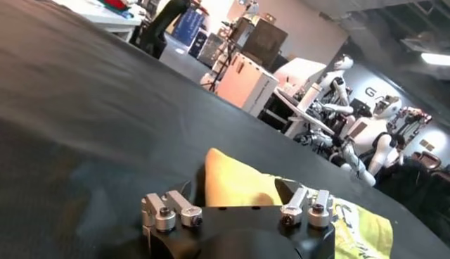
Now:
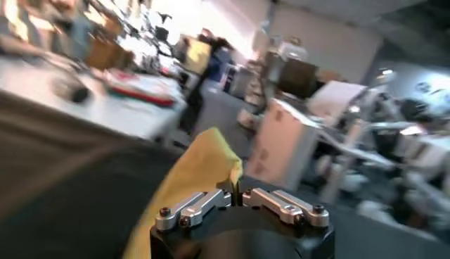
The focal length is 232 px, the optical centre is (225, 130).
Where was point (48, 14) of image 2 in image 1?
out of view
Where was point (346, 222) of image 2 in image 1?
[288, 142]
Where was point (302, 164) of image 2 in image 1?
[255, 115]
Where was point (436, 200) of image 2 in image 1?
[361, 171]
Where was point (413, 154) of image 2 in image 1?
[352, 132]
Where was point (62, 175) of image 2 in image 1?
out of view
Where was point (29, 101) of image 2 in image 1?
out of view
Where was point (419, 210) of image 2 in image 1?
hidden
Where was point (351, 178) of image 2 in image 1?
hidden
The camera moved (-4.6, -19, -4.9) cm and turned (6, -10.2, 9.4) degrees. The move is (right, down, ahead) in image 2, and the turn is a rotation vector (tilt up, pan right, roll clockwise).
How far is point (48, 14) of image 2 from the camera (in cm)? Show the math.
In image 1: out of view, so can't triangulate
Depth by eye: about 218.6 cm
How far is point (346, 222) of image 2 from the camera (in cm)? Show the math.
In image 1: (288, 142)
Lens distortion: small
Without the rotation = (288, 142) rotated by (-6, 10.2, -9.4) degrees = (339, 153)
Shift in y = 153 - 222 = -69 px
Pixels from centre = 153 - 130 = 23 px
Depth = (focal length * move down - pixels from centre * move ahead) / shift = (232 * (-19) - 23 * (-4.9)) / (-69) = (-4408 - (-112.7)) / (-69) = -4295.3 / (-69) = 62.3 cm
